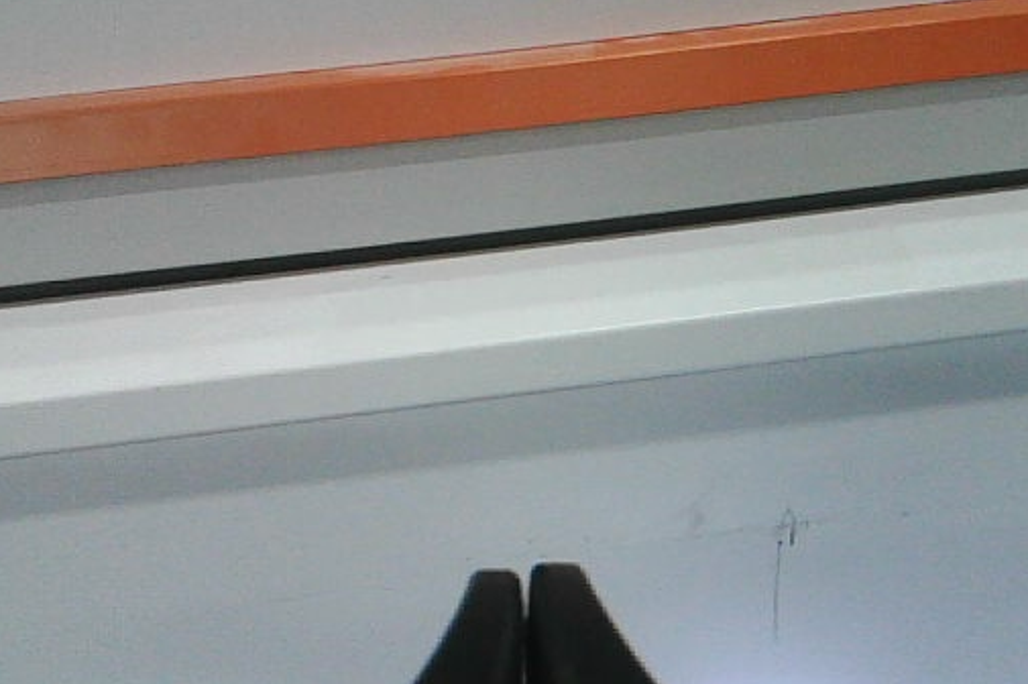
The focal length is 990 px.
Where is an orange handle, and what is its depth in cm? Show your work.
Position in the image: (550, 86)
Edge pixels: (543, 48), (551, 125)
Size in pixels = sqrt((551 - 543)^2 + (125 - 48)^2) = 77 px
Physical size ≈ 2.5 cm
Depth = focal length * physical size / size in pixels = 990 * 2.5 / 77 = 32.1 cm
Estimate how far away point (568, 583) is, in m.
0.111
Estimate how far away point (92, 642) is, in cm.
34.7
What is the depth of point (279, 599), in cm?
34.7
